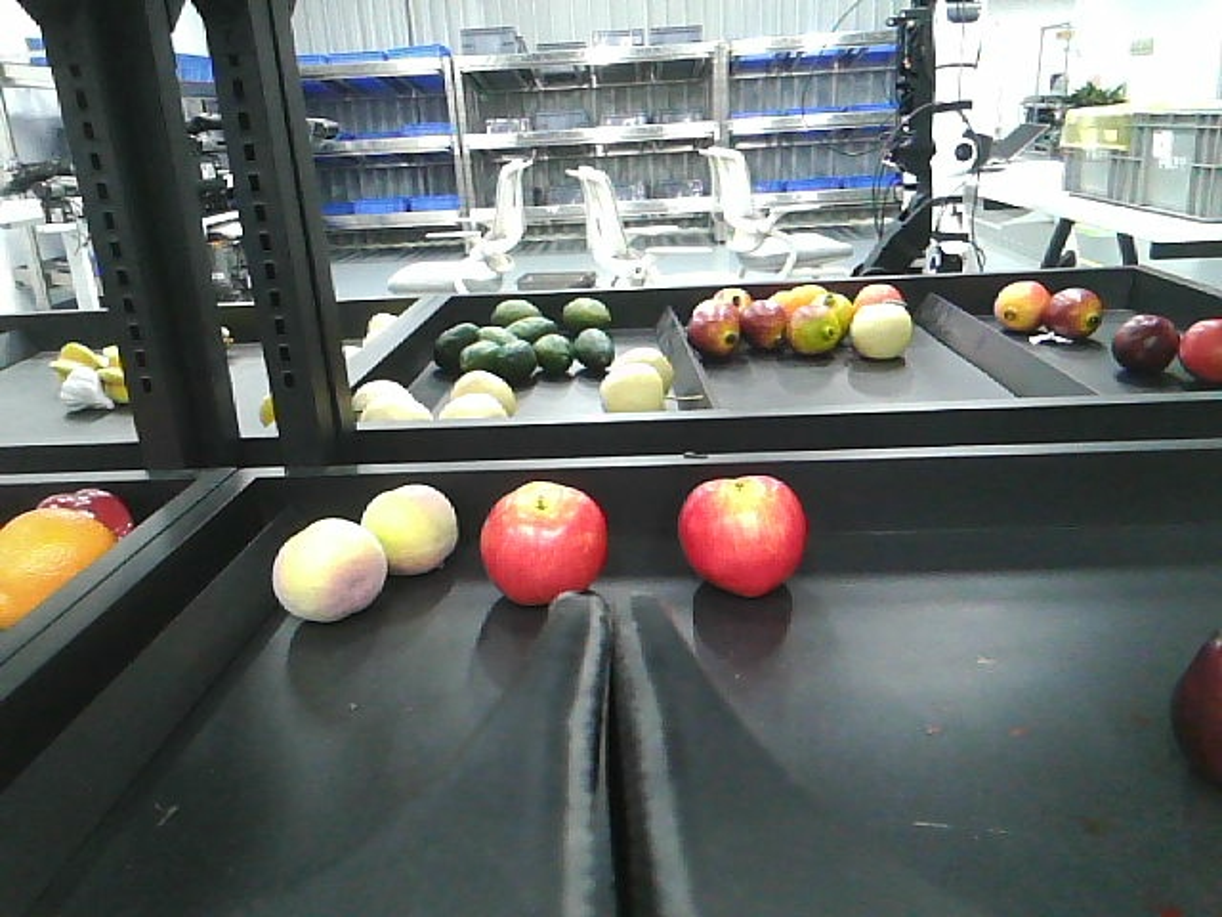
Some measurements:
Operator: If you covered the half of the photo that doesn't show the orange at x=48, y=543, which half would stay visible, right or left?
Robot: Left
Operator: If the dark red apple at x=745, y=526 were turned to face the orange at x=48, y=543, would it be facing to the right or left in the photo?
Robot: Left
